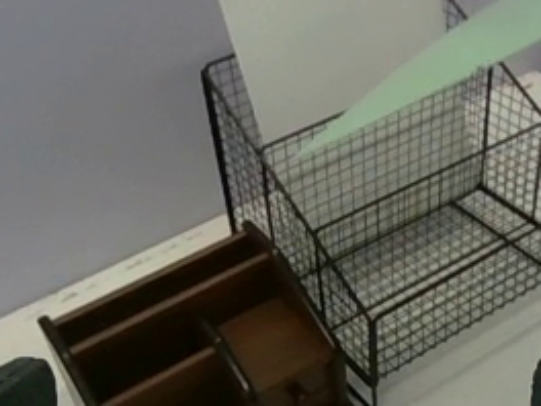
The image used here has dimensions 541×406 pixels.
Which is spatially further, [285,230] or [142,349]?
[285,230]

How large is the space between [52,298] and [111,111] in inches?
7.90

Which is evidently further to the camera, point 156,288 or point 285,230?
point 285,230

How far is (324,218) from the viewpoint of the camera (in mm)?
758

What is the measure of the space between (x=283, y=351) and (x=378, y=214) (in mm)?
237

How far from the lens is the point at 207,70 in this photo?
677mm

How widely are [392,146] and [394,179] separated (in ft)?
0.127

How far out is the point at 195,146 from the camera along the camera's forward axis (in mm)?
847

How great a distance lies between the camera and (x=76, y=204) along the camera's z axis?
80.2 cm

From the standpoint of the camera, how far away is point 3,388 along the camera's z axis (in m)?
0.128

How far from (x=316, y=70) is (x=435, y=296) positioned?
237 millimetres

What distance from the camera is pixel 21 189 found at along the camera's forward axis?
765 mm

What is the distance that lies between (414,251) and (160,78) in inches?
11.87

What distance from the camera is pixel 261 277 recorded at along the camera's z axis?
2.093 ft

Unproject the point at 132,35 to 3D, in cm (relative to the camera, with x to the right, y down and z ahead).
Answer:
(-12.5, -15.0, 75.8)

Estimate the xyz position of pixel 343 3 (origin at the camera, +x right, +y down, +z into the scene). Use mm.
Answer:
(64, -173, 718)

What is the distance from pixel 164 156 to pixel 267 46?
19.6 cm

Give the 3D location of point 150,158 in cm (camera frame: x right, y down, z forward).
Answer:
(-12.0, -4.3, 82.4)

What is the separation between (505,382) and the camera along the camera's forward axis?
66.5 centimetres

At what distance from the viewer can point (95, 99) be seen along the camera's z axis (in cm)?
76.6
